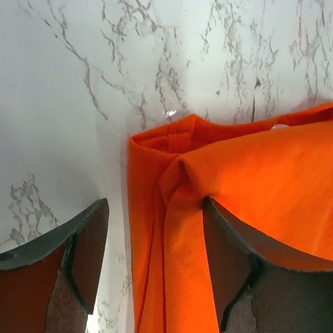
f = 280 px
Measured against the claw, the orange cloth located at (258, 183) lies right.
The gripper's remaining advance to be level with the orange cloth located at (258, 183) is 1.0in.
